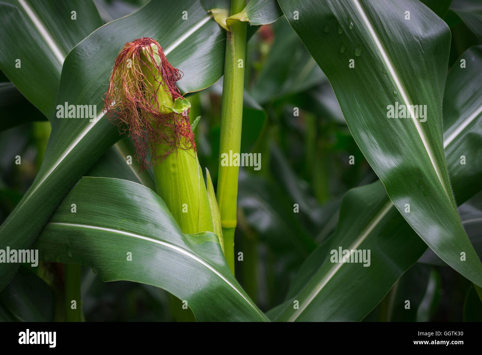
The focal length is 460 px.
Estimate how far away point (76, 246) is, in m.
0.485
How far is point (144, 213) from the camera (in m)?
0.476
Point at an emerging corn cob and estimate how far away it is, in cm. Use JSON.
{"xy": [159, 128], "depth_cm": 48.5}
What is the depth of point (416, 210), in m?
0.469
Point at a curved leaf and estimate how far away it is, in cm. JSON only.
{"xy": [149, 247], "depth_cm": 46.2}
